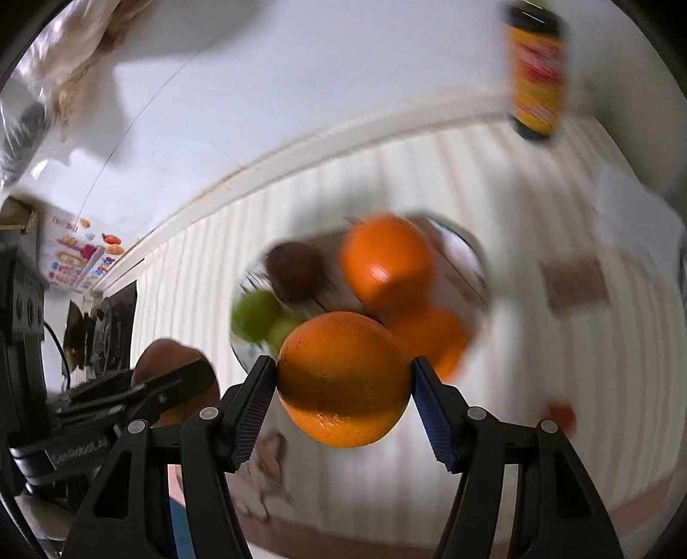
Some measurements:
Between the surface at (466, 264) and the surface at (465, 153), which is further from where the shot was taken?
1: the surface at (465, 153)
2: the surface at (466, 264)

1

Given the surface at (370, 448) and the surface at (368, 414), return the one closer to the camera.
1: the surface at (370, 448)
2: the surface at (368, 414)

2

How far back from the surface at (417, 310) is the surface at (504, 243) along the optical axis?
1: 34 millimeters
2: 65 millimeters

1

